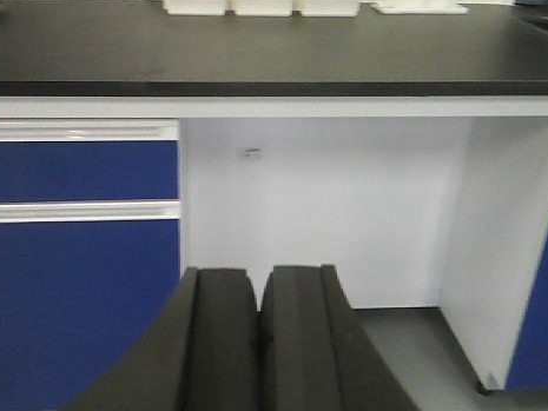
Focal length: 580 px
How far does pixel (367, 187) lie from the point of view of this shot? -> Roughly 141.5 cm from the viewpoint.
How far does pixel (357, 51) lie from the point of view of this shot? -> Roughly 105.7 cm from the viewpoint.
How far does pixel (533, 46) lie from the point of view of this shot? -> Roughly 111.8 cm from the viewpoint.
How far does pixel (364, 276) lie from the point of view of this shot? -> Roughly 154.3 cm from the viewpoint.
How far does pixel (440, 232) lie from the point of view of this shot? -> Roughly 150.1 cm from the viewpoint.
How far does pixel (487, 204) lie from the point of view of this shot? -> Roughly 129.4 cm from the viewpoint.
